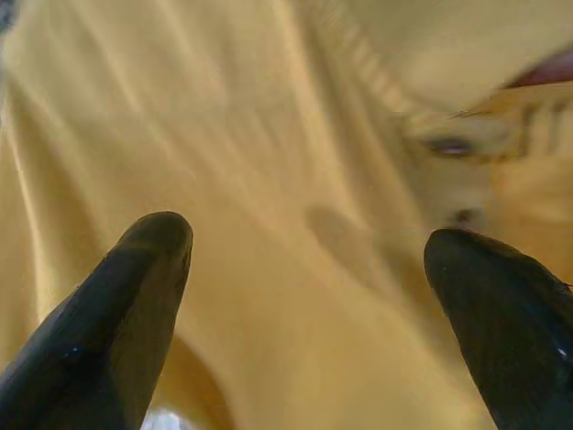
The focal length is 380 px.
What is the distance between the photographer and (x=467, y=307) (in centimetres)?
8.2

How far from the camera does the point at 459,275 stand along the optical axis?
86 millimetres

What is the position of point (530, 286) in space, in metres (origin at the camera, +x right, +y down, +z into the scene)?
(0.045, 0.013, 0.067)

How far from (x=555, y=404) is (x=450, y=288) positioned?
0.032m

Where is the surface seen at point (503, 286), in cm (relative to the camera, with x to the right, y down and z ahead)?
(4.2, 1.4, 7.1)

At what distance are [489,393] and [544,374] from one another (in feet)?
0.061

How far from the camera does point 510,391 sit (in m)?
0.069

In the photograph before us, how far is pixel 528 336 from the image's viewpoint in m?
0.063

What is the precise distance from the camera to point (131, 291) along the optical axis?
6.4 cm

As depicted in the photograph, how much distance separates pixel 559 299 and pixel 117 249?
0.278 feet

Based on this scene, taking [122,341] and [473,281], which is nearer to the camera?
[122,341]

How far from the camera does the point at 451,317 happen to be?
9.0cm

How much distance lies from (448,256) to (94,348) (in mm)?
79

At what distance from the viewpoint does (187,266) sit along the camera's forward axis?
103 mm

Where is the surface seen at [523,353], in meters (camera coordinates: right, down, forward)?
(0.042, 0.024, 0.065)

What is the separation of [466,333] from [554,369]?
25 mm

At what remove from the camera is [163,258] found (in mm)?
75

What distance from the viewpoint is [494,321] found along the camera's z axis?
7.2 centimetres

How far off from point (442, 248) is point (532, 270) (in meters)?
0.026
